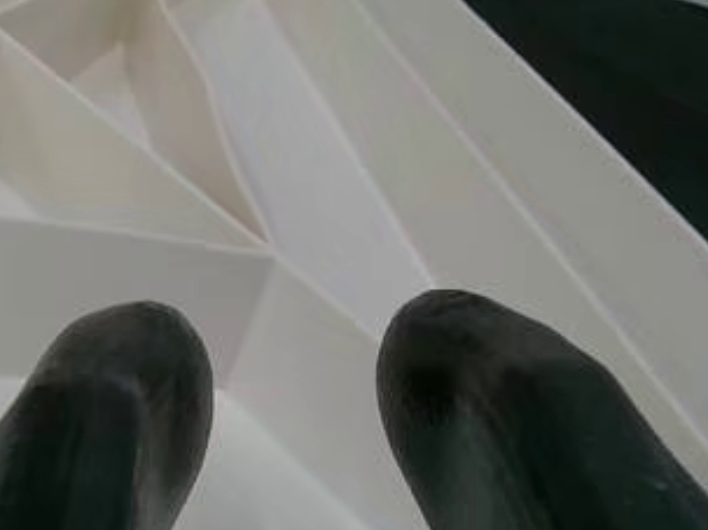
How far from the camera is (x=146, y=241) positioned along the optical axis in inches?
6.22

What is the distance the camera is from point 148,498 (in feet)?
0.235

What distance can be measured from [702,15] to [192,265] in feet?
1.666

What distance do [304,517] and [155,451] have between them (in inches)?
3.12

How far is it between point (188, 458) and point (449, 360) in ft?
0.086

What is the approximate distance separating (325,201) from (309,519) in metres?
0.121

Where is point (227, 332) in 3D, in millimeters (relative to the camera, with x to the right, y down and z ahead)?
(-22, 12, 169)

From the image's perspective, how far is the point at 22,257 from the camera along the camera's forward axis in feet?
0.486

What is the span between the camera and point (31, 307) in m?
0.151

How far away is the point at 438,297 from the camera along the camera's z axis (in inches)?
3.97

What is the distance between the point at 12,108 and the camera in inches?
7.81

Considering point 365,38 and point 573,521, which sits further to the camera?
point 365,38

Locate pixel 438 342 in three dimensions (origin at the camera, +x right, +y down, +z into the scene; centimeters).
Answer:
(0.8, 0.7, 9.2)

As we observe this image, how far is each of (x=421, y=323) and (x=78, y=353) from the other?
3.4cm

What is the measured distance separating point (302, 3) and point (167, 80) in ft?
0.353

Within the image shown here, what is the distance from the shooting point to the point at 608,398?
0.252ft

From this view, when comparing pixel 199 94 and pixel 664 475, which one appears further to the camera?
pixel 199 94

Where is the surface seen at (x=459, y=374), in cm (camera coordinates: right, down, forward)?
(0.9, 1.0, 8.6)

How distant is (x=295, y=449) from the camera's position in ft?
0.532

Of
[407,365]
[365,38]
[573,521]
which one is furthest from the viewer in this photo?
[365,38]

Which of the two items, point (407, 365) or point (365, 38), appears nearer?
point (407, 365)

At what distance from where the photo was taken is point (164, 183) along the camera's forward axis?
182 millimetres

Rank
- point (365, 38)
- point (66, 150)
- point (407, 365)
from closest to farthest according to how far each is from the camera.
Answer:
point (407, 365), point (66, 150), point (365, 38)
